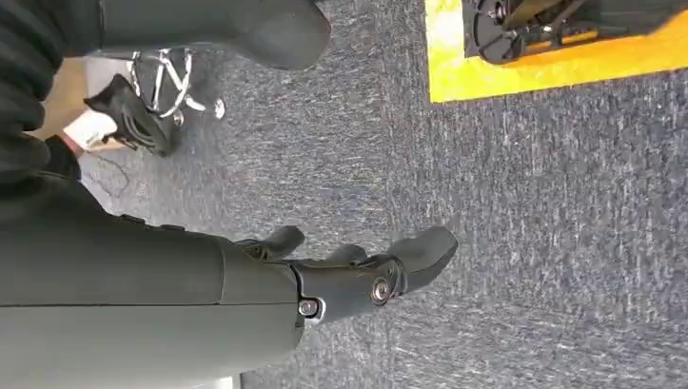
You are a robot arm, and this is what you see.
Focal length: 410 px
<question>Range to point (344,197)?
[a] 1492 mm
[b] 761 mm</question>
<answer>b</answer>
<question>Range to point (604,251)?
[a] 499 mm
[b] 243 mm</question>
<answer>a</answer>
<question>Range to point (643,221)?
[a] 469 mm
[b] 896 mm
[c] 1713 mm</question>
<answer>a</answer>
